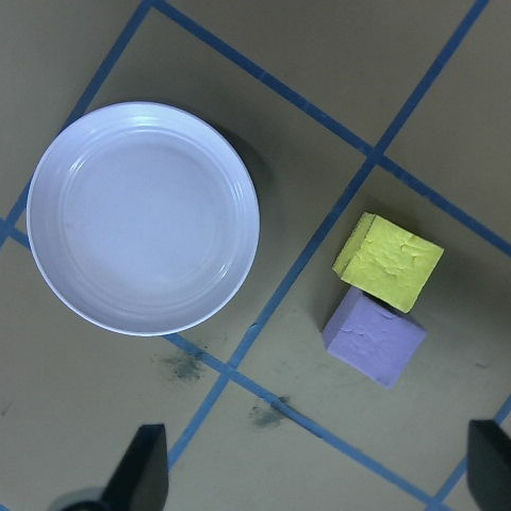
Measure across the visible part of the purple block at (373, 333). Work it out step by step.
True size ~ 5.5 cm
Endpoints: (354, 367), (388, 309)
Size in the image = sqrt((388 - 354)**2 + (367 - 309)**2) = 67 px
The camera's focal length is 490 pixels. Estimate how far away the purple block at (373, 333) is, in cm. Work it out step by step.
Distance from the camera = focal length * true size / size in the image = 490 * 5.5 / 67 = 40.2 cm
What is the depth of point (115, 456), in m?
0.470
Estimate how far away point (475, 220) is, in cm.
44.6
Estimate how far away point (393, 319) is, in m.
0.396
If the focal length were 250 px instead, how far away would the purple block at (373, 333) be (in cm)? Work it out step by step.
Distance from the camera = focal length * true size / size in the image = 250 * 5.5 / 67 = 20.5 cm
